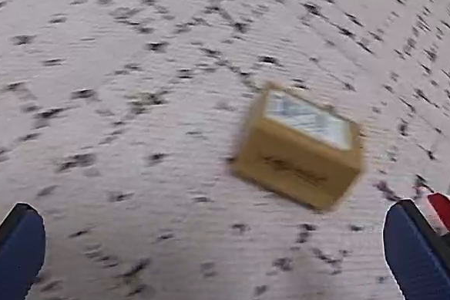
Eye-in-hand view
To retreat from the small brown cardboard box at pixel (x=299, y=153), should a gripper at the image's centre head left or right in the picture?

Left

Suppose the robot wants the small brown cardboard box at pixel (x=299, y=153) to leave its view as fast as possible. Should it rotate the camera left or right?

Left

